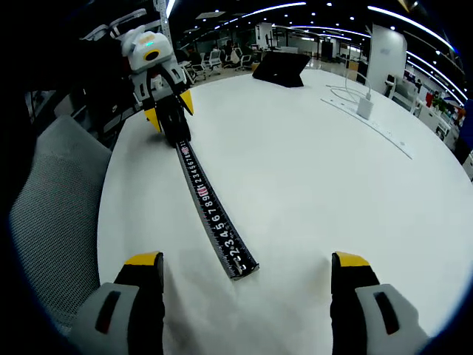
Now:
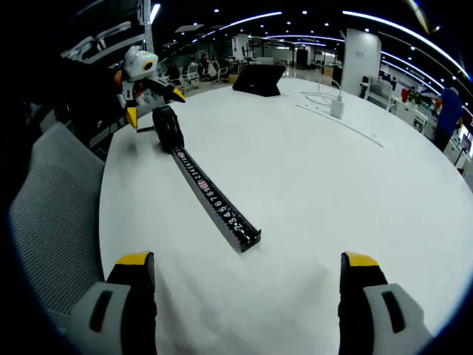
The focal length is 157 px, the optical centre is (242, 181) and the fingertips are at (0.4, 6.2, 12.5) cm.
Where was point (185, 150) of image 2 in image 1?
[189, 145]
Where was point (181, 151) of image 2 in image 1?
[186, 145]
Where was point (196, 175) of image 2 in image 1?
[197, 178]
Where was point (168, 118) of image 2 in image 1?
[171, 110]
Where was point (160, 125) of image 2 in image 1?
[162, 117]
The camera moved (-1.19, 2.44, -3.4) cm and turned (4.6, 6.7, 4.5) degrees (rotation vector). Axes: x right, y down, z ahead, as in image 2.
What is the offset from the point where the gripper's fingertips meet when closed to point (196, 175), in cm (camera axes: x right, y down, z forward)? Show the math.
Same point in image 1: (197, 178)
Lens distortion: small
Without the rotation = (197, 178) rotated by (-4.6, -6.7, -4.5) degrees = (177, 195)
Shift in y = 195 - 175 = 20 px
Pixels from centre = 195 - 181 = 14 px
Depth = (focal length * move down - pixels from centre * move ahead) / shift = (157 * 2.44 - 14 * (-3.4)) / 20 = (383.08 - (-47.6)) / 20 = 430.68 / 20 = 21.5 cm
Right of the camera ~ -6.6 cm
Down from the camera ~ -0.9 cm
Offset = (right, down, depth) - fingertips = (-6.6, -0.9, 21.5) - (0.4, 6.2, 12.5) = (-7.0, -7.1, 9.0) cm
If I closed now, would that point be between the fingertips? no
